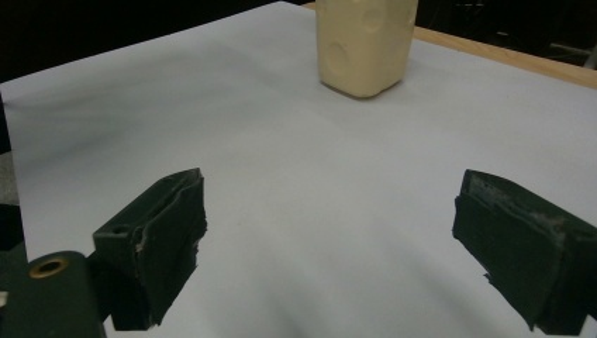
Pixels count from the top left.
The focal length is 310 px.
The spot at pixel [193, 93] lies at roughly 37.2 centimeters from the camera.
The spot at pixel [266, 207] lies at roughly 23.1 centimeters from the camera.
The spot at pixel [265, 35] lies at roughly 49.7 centimeters from the camera.
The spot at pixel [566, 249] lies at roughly 6.0 centimeters from the camera.
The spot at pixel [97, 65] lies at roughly 46.1 centimeters from the camera.
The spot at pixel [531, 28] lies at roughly 153.6 centimeters from the camera.
